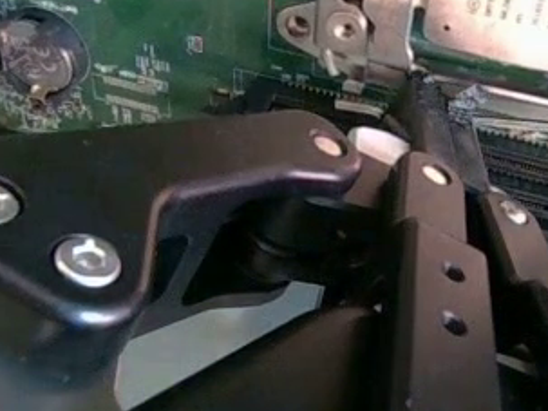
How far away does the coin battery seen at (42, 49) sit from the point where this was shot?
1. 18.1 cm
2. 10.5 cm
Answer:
1. 18.1 cm
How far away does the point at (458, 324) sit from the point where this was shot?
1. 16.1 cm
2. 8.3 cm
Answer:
2. 8.3 cm
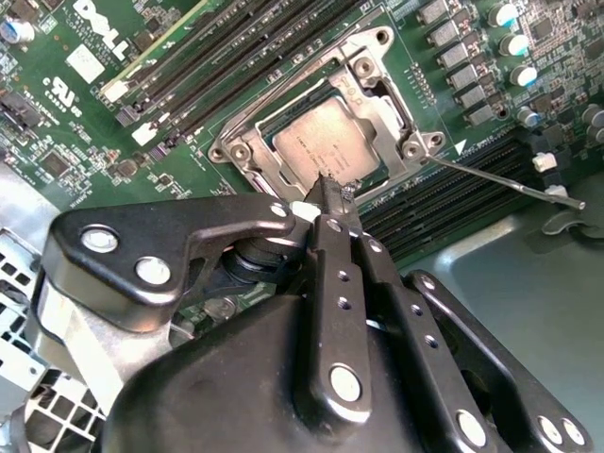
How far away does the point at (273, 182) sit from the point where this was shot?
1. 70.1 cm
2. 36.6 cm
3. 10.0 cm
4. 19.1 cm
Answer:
4. 19.1 cm
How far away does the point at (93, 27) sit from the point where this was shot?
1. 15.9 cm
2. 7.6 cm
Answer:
1. 15.9 cm
